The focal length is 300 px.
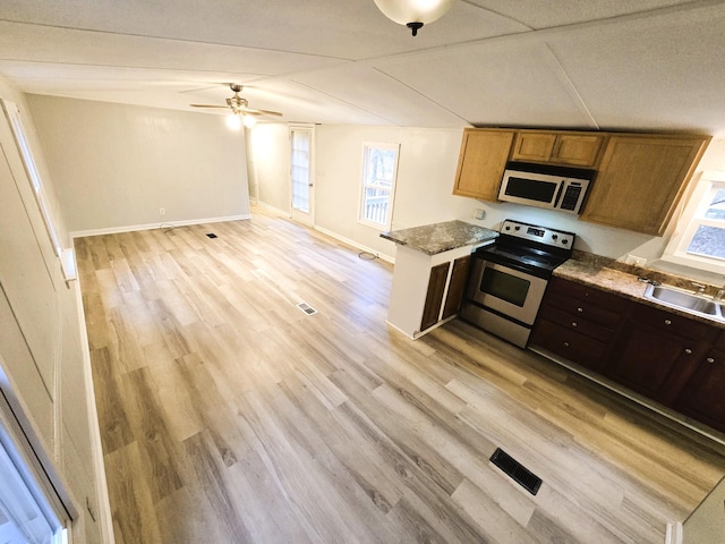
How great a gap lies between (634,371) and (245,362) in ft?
10.6

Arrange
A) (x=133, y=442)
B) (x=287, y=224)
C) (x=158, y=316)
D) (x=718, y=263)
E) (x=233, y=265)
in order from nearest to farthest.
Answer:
(x=133, y=442)
(x=718, y=263)
(x=158, y=316)
(x=233, y=265)
(x=287, y=224)

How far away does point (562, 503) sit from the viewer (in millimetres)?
1726

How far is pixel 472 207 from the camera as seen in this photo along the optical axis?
3.68m

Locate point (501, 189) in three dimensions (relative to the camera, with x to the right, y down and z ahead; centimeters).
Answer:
(144, -85, 306)

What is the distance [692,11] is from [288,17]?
1.52 meters

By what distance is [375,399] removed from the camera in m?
2.31

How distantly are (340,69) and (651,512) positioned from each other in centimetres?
342

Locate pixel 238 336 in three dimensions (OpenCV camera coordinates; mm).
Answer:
(-1221, 630, 2906)

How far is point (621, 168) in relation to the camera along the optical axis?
93.8 inches

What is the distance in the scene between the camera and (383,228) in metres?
4.89

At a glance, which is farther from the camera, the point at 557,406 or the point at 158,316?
the point at 158,316

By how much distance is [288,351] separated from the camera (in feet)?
9.01

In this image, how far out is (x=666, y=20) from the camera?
110 cm

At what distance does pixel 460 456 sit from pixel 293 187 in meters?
6.04

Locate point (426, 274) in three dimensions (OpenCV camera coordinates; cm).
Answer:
(61, 3, 282)

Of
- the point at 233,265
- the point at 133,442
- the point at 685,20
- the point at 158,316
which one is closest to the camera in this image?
the point at 685,20

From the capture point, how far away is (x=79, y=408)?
1.62m

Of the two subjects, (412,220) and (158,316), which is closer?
(158,316)

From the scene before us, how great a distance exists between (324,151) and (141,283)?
3.69 metres

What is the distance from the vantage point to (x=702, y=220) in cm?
232

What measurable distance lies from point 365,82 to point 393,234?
1351 millimetres
